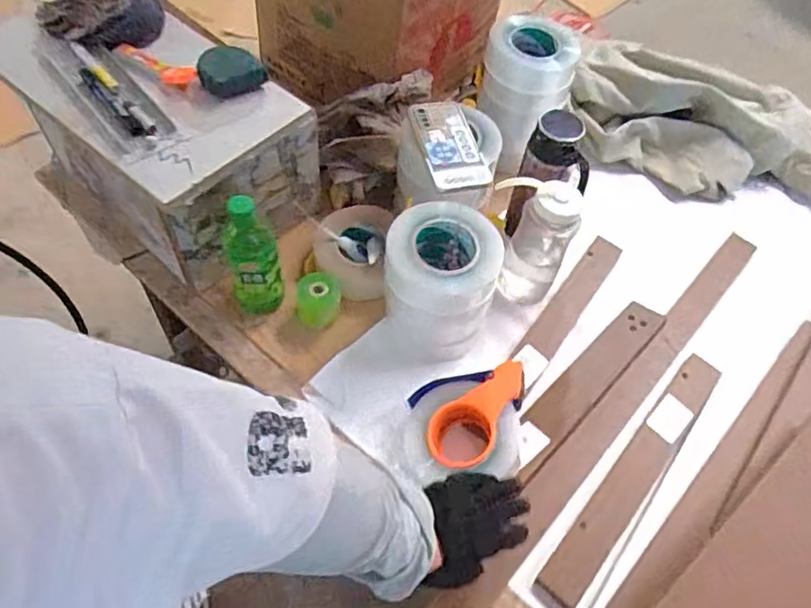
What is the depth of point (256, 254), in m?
0.74
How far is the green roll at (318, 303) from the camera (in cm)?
83.8
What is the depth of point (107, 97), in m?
0.73
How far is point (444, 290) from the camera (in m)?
0.72
